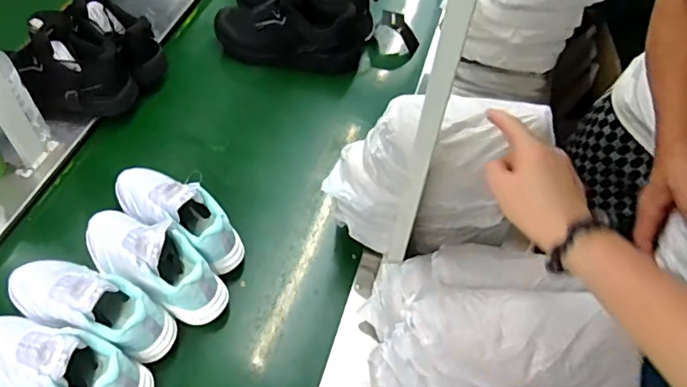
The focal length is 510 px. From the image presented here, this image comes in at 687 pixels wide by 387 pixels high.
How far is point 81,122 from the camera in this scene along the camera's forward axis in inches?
36.67

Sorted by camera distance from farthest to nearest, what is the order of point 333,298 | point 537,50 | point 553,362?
1. point 537,50
2. point 333,298
3. point 553,362

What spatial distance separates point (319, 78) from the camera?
1.060m

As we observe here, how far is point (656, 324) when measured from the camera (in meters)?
0.399

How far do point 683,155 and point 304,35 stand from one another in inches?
24.86

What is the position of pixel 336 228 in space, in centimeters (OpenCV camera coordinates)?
(-1.6, 5.5, 84.4)

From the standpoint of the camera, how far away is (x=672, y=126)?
0.735 meters

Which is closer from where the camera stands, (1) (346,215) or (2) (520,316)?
(2) (520,316)

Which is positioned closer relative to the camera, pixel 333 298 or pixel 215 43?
pixel 333 298

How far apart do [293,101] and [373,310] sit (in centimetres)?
47.5

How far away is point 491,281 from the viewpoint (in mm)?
643

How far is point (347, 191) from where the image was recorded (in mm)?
697

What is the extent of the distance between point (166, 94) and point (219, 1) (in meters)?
0.349

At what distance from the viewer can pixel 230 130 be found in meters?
0.952

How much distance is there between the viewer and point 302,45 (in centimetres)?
101.8

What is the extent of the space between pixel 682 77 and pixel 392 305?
493 millimetres

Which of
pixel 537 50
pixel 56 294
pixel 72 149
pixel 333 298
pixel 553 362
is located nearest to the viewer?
pixel 553 362

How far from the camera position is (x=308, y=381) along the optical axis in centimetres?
70.2

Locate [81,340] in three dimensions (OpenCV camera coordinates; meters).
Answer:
(-0.338, 0.190, 0.628)

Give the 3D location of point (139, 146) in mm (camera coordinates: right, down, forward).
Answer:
(-383, -89, 910)

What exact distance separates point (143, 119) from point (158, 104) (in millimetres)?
41

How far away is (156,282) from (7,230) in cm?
34.5

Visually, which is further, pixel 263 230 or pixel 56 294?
pixel 263 230
